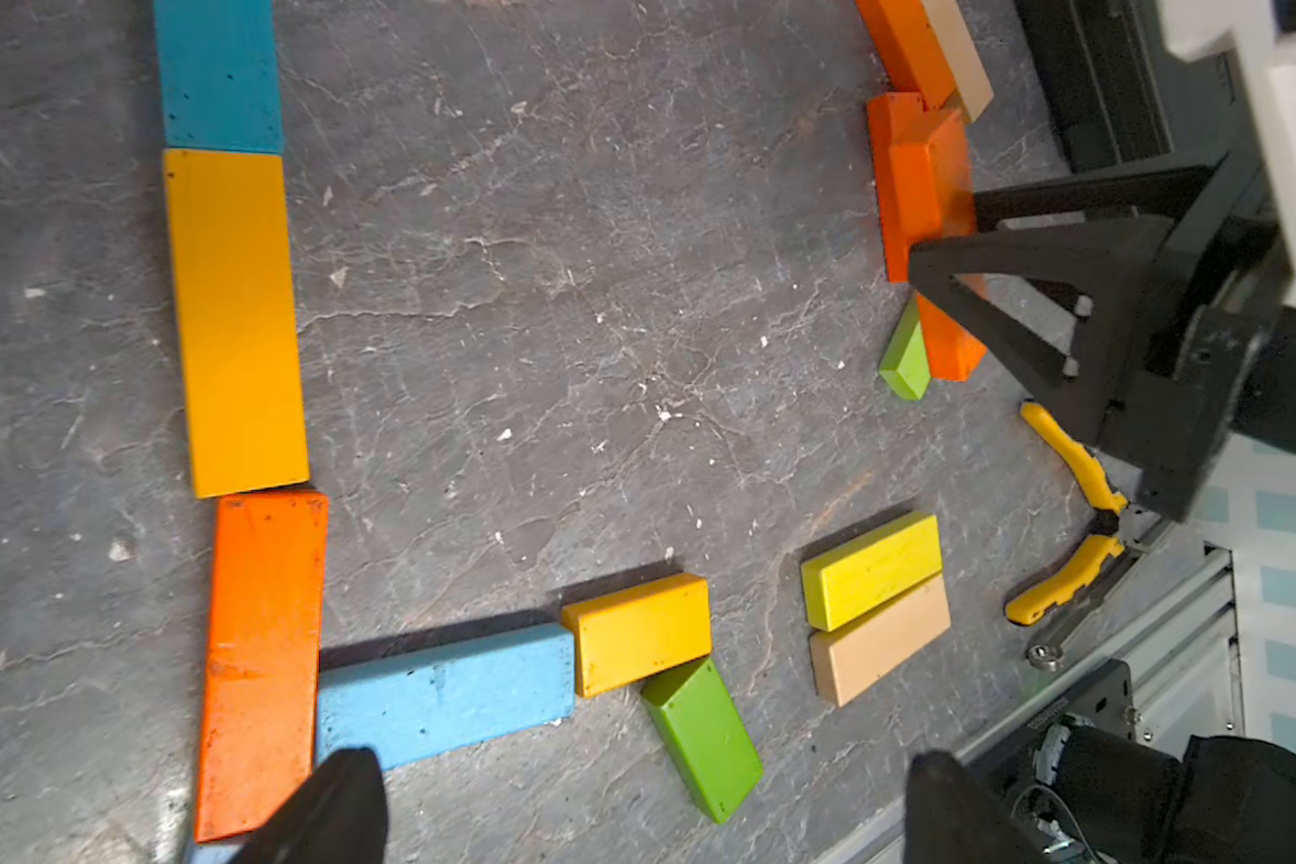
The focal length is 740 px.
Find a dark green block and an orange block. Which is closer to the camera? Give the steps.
Dark green block: at (691, 709), depth ≈ 29.3 cm
Orange block: at (259, 667), depth ≈ 20.9 cm
Depths: 20.9 < 29.3
Closer to the camera: orange block
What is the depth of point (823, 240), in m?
0.36
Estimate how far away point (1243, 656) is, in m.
0.64
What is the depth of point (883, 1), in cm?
36.9
